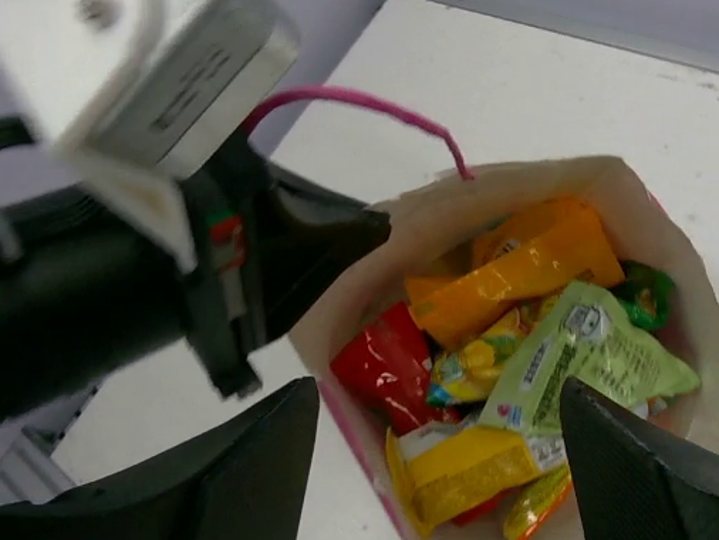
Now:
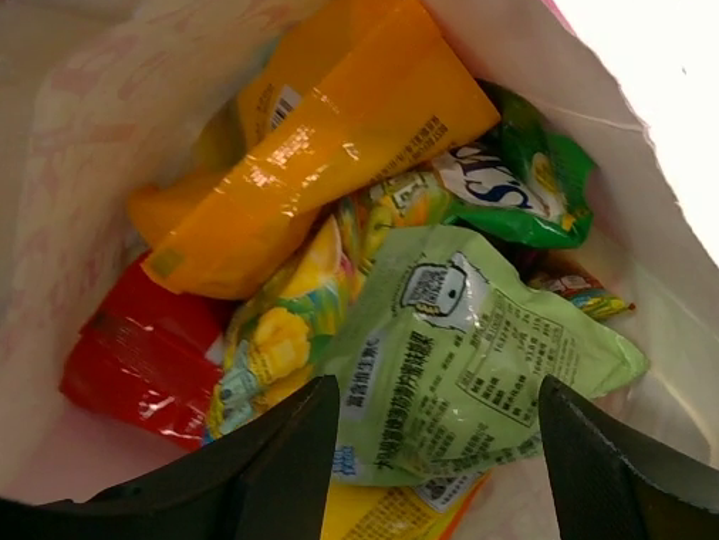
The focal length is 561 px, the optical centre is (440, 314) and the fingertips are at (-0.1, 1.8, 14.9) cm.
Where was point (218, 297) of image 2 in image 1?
[436, 339]
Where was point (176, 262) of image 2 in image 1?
[429, 309]
